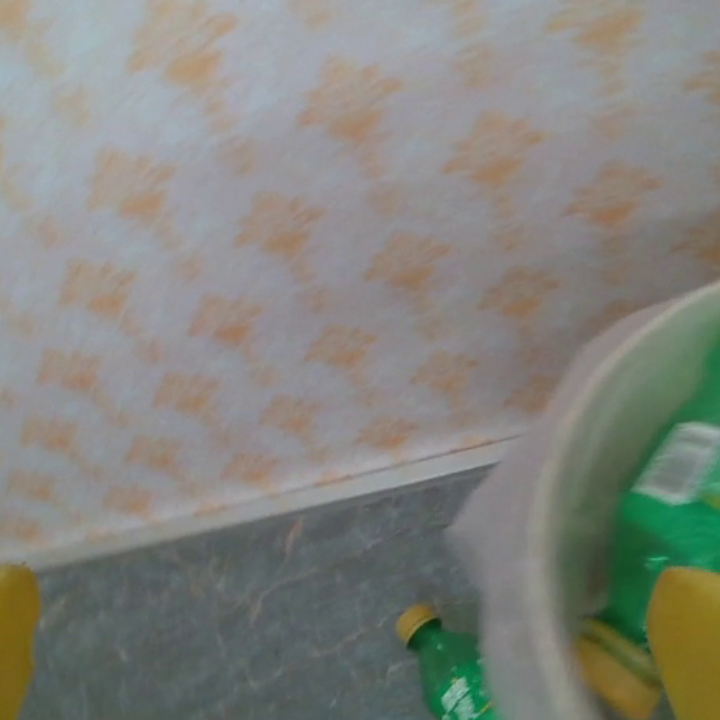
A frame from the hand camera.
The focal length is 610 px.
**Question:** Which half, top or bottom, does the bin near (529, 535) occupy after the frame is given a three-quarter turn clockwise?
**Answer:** Top.

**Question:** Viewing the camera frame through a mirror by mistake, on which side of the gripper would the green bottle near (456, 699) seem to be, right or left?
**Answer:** Left.

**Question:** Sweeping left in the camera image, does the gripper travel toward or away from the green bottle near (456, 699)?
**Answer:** Away from.

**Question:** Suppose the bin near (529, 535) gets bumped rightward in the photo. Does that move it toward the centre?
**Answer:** No.

